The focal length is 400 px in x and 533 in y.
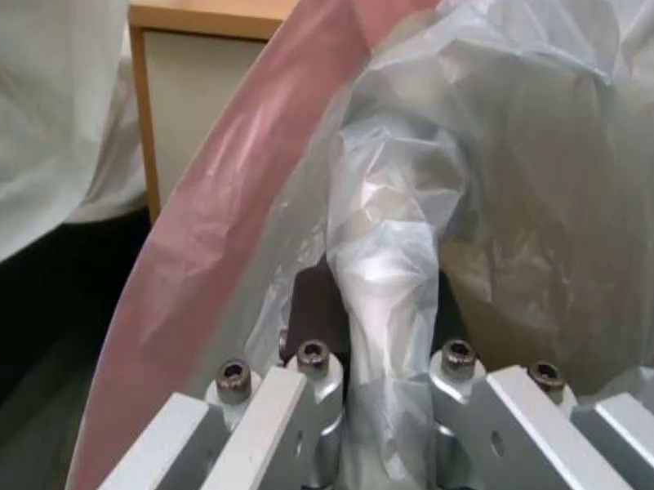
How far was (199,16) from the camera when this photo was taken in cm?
33.2

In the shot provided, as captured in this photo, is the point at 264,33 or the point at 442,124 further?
the point at 264,33

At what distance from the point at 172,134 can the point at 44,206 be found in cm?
13.4

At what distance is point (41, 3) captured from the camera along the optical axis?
0.734ft

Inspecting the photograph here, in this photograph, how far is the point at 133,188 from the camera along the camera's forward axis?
44.8cm

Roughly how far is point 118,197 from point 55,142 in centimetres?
17.5

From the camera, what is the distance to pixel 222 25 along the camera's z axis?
0.330 meters

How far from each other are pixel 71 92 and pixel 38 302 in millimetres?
208

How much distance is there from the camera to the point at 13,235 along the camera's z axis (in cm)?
26.2

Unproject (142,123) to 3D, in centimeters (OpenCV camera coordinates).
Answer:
(-17.7, -8.7, 38.4)

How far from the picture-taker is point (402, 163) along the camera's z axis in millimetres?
123

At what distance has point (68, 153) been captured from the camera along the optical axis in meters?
0.270

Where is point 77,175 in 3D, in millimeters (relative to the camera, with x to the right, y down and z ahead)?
(-174, -36, 277)

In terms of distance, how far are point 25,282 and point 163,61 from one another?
7.76 inches

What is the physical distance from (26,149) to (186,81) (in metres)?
0.142

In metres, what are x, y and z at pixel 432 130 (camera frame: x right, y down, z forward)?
(0.034, -0.028, 0.129)

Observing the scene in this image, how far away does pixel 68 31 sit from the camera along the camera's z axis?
241 millimetres

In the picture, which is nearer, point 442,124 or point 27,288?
point 442,124

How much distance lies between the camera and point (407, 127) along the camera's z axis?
0.422 feet

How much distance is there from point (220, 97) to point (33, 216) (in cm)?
16.2
